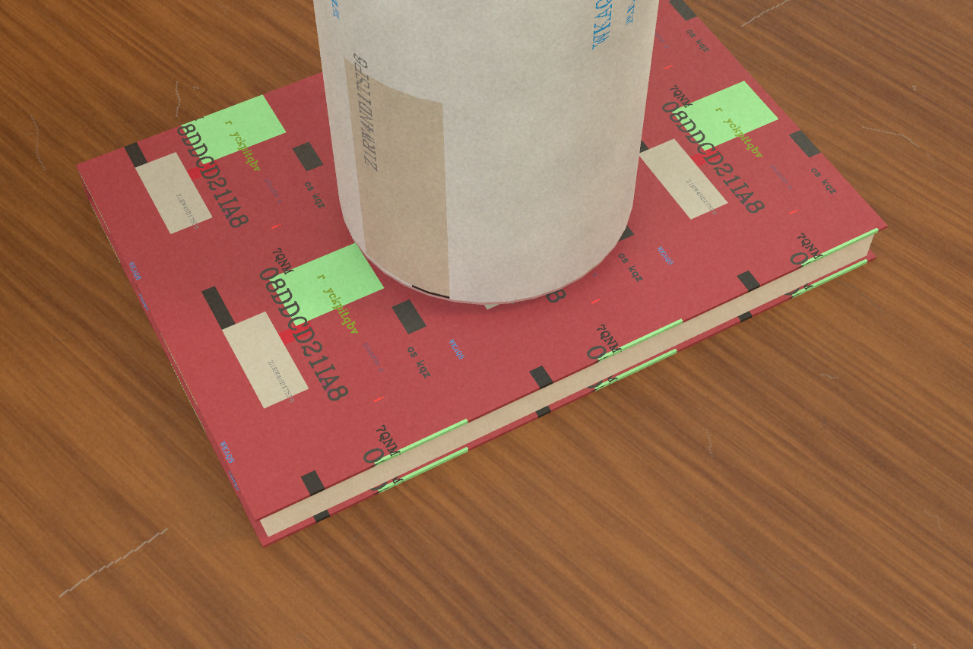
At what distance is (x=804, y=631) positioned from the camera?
0.311 meters

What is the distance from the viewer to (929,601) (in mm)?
315

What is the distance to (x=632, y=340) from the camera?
1.111 ft

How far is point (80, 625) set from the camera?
0.312 metres

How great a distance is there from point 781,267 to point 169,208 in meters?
0.154

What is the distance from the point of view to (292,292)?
34.7cm

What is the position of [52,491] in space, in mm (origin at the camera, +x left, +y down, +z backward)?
(100, 39, -331)

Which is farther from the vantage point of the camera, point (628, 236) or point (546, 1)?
point (628, 236)

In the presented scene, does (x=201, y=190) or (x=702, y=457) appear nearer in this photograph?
(x=702, y=457)

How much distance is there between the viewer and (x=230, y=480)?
33.1 centimetres

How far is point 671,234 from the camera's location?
357 mm

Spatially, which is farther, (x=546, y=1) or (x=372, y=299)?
(x=372, y=299)

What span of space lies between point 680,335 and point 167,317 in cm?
12.4

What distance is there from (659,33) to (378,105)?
13.0 centimetres

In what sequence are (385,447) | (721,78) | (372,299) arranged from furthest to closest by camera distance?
1. (721,78)
2. (372,299)
3. (385,447)

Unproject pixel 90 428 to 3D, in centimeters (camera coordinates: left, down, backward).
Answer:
(9.4, 2.5, -34.1)

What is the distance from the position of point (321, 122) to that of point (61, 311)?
0.083 meters

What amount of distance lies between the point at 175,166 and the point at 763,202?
0.151 meters

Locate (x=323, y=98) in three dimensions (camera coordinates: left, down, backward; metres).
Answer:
(0.044, -0.061, -0.384)

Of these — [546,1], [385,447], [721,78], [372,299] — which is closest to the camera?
[546,1]

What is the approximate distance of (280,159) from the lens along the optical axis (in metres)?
0.372

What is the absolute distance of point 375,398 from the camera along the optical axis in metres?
0.329

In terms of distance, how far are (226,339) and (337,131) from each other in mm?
57
